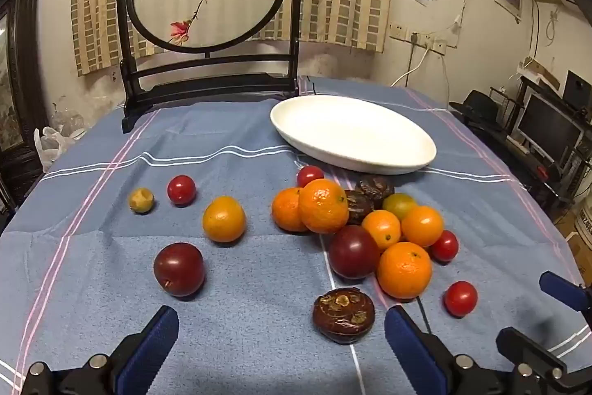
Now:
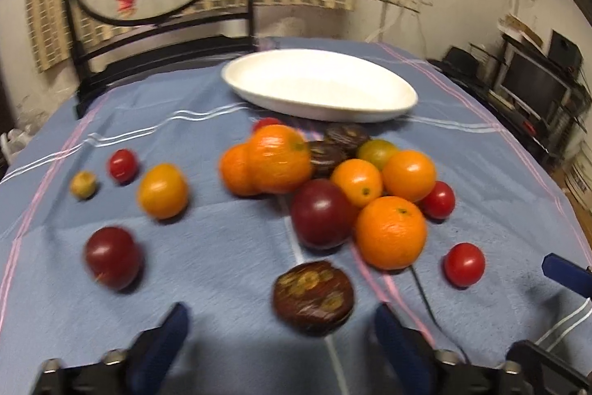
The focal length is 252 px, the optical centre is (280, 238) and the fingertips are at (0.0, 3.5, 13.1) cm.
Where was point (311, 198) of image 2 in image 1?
[347, 240]
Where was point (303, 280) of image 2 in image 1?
[338, 301]
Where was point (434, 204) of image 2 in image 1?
[441, 249]
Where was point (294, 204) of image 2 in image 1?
[333, 243]
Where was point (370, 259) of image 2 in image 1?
[387, 290]
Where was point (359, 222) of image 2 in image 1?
[381, 260]
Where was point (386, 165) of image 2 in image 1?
[405, 217]
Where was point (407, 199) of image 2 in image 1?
[419, 244]
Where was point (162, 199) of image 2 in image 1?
[225, 227]
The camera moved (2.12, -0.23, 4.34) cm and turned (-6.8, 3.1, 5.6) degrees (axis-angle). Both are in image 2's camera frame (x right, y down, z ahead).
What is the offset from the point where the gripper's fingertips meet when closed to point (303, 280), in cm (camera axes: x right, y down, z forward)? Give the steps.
Same point in image 1: (338, 301)
Lens distortion: too large to triangulate
Estimated depth ≈ 12.3 cm
Right of the camera = (x − centre x) × depth ÷ focal length = (303 − 280) × 12.3 ÷ 252 = 1.1 cm
Down from the camera = (y − centre y) × depth ÷ focal length = (280 − 238) × 12.3 ÷ 252 = 2.1 cm
Offset = (right, down, depth) − fingertips = (1.1, 2.1, 12.3) − (0.0, 3.5, 13.1) = (1.1, -1.4, -0.8) cm
Between the fingers? maybe
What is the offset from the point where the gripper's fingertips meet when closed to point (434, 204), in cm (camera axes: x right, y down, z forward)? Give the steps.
Same point in image 1: (441, 249)
Lens distortion: too large to triangulate
Estimated depth ≈ 16.0 cm
Right of the camera ≈ 11.4 cm
Down from the camera ≈ -2.5 cm
Offset = (right, down, depth) − fingertips = (11.4, -2.5, 16.0) − (0.0, 3.5, 13.1) = (11.4, -6.0, 2.9) cm
Between the fingers? no
